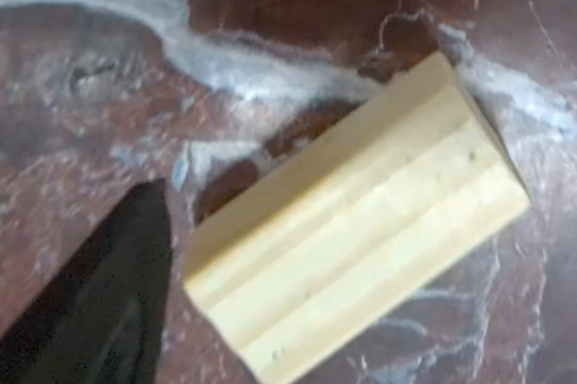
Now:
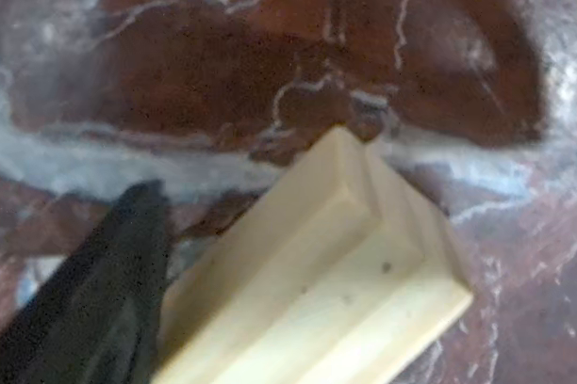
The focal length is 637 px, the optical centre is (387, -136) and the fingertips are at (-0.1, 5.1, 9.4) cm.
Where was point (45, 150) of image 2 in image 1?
[209, 50]
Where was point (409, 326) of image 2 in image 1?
[483, 212]
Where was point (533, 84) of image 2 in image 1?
out of view
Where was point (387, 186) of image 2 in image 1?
[468, 101]
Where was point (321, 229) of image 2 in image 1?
[424, 117]
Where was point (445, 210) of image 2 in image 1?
[507, 135]
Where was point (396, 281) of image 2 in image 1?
[477, 170]
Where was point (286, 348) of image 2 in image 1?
[388, 214]
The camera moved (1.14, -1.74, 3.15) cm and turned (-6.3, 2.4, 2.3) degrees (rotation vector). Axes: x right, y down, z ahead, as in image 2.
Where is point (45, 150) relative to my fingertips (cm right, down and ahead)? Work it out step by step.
In image 1: (209, 50)
Lens distortion: small
Corrected for the turn = (209, 50) rotated by (6.3, -2.4, -2.3) degrees = (191, -15)
Shift in y = -15 − 150 = -165 px
Pixels from centre = -15 − (-136) = 121 px
Depth = (focal length × move down − pixels from centre × move ahead) / shift = (637 × (-1.74) − 121 × 3.15) / (-165) = (-1108.38 − 381.15) / (-165) = -1489.53 / (-165) = 9.0 cm
Right of the camera ≈ -4.9 cm
Down from the camera ≈ 3.8 cm
From the fingertips = (right, down, depth) − fingertips = (-4.9, 3.8, 9.0) − (-0.1, 5.1, 9.4) = (-4.8, -1.3, -0.4) cm
Between the fingers? maybe
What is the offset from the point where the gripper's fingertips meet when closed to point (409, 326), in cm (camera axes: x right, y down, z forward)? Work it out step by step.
In image 1: (483, 212)
Lens distortion: small
Corrected for the turn = (483, 212) rotated by (6.3, -2.4, -2.3) degrees = (463, 121)
Shift in y = 121 − 326 = -205 px
Pixels from centre = 121 − (-136) = 257 px
Depth = (focal length × move down − pixels from centre × move ahead) / shift = (637 × (-1.74) − 257 × 3.15) / (-205) = (-1108.38 − 809.55) / (-205) = -1917.93 / (-205) = 9.4 cm
Right of the camera ≈ 0.3 cm
Down from the camera ≈ 6.4 cm
From the fingertips = (right, down, depth) − fingertips = (0.3, 6.4, 9.4) − (-0.1, 5.1, 9.4) = (0.4, 1.3, 0.0) cm
Between the fingers? maybe
